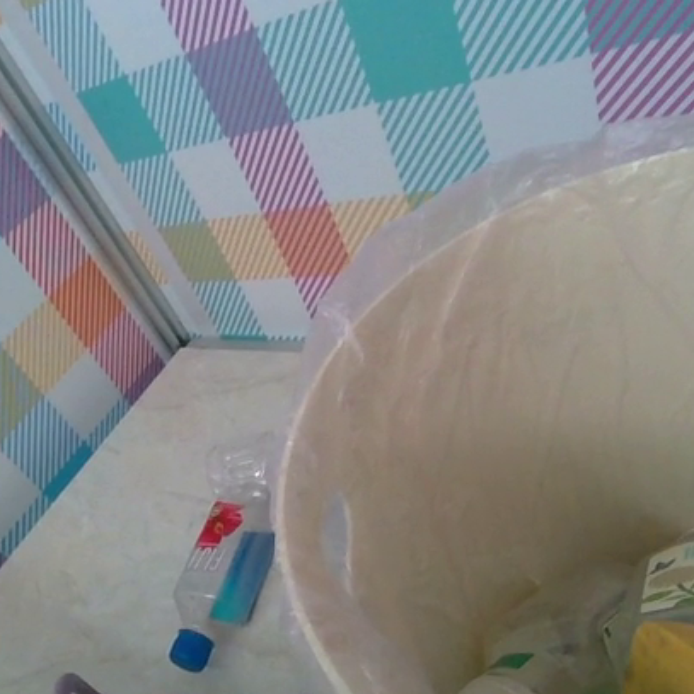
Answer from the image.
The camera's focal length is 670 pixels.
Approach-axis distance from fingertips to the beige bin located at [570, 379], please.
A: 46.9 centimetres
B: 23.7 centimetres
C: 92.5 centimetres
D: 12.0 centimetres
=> B
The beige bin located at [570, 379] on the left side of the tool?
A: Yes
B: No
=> B
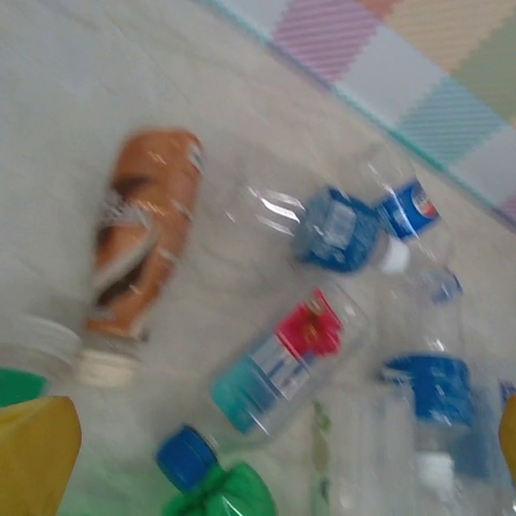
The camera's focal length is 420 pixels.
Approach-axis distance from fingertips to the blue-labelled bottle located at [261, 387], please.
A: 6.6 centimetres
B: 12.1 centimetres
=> B
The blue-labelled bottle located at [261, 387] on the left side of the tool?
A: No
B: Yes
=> B
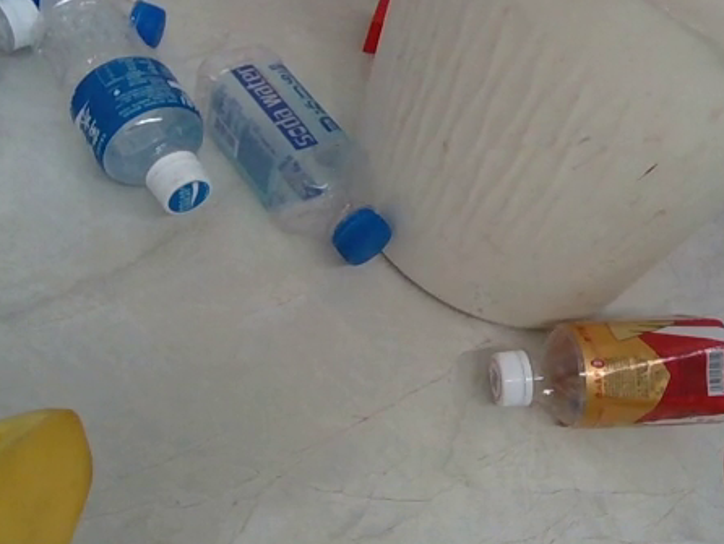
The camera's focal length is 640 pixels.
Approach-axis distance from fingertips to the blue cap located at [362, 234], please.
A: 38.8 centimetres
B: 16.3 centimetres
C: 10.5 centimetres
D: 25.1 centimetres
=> D
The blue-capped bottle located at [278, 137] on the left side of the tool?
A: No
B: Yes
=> B
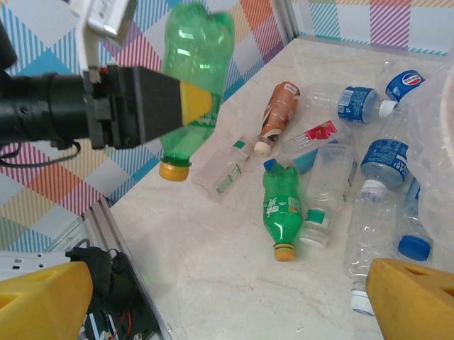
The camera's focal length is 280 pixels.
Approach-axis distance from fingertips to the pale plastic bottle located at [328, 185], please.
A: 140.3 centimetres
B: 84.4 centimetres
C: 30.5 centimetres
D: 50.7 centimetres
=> C
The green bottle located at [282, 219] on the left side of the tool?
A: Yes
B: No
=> B
